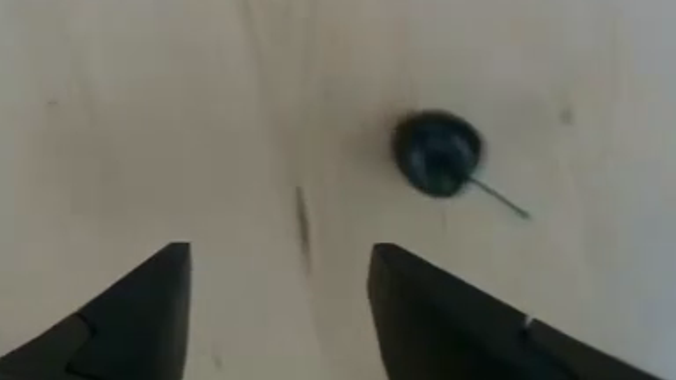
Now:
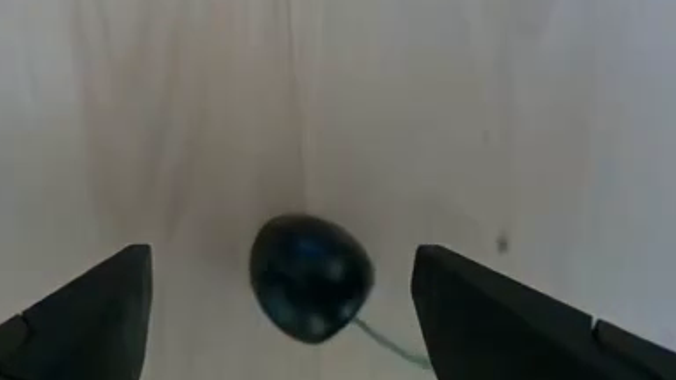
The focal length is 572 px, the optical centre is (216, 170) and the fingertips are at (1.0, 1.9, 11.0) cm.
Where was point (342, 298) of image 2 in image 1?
[462, 161]
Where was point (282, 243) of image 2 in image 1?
[414, 130]
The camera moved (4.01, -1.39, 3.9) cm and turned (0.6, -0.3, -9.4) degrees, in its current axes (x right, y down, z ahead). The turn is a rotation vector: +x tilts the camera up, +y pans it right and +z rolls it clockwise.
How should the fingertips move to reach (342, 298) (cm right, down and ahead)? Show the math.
Same point in image 1: (462, 161)
Lens distortion: small
With the camera's turn undone = (462, 161) rotated by (-0.6, 0.3, 9.4) degrees = (463, 208)
Parallax in x = 463 - 342 = 121 px
Pixels from centre = 463 - 216 = 247 px
Depth = (focal length · move right - pixels from centre · move ahead) / parallax = (572 · 4.01 - 247 · 3.9) / 121 = (2293.72 - 963.3) / 121 = 1330.42 / 121 = 11.0 cm
Right of the camera = (x - centre x) · depth / focal length = (342 - 216) · 11.0 / 572 = 2.4 cm
Down from the camera = (y - centre y) · depth / focal length = (298 - 170) · 11.0 / 572 = 2.5 cm
Offset = (right, down, depth) - fingertips = (2.4, 2.5, 11.0) - (1.0, 1.9, 11.0) = (1.4, 0.6, 0.0) cm
Would closing now pinch that exact spot? yes
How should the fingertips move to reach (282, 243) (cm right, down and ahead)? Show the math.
Same point in image 1: (414, 130)
Lens distortion: small
With the camera's turn undone = (414, 130) rotated by (-0.6, 0.3, 9.4) degrees = (421, 169)
Parallax in x = 421 - 282 = 139 px
Pixels from centre = 421 - 216 = 205 px
Depth = (focal length · move right - pixels from centre · move ahead) / parallax = (572 · 4.01 - 205 · 3.9) / 139 = (2293.72 - 799.5) / 139 = 1494.22 / 139 = 10.7 cm
Right of the camera = (x - centre x) · depth / focal length = (282 - 216) · 10.7 / 572 = 1.2 cm
Down from the camera = (y - centre y) · depth / focal length = (243 - 170) · 10.7 / 572 = 1.4 cm
Offset = (right, down, depth) - fingertips = (1.2, 1.4, 10.7) - (1.0, 1.9, 11.0) = (0.2, -0.5, -0.3) cm
Would closing now pinch that exact spot? yes
